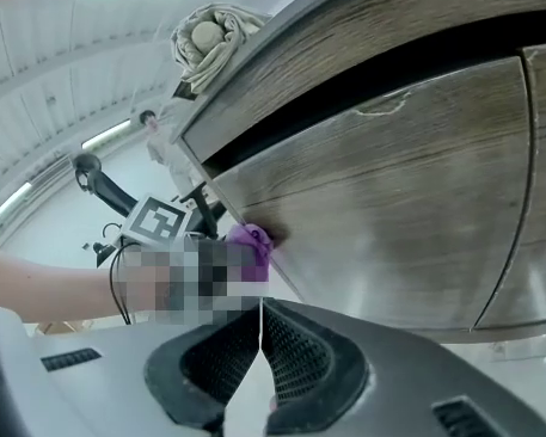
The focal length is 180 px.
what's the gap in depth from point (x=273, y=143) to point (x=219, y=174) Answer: Approximately 0.072 m.
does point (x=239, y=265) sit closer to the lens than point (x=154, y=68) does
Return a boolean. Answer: True
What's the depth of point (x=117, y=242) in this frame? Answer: 0.173 m or so.
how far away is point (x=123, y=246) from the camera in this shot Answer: Its depth is about 0.174 m.
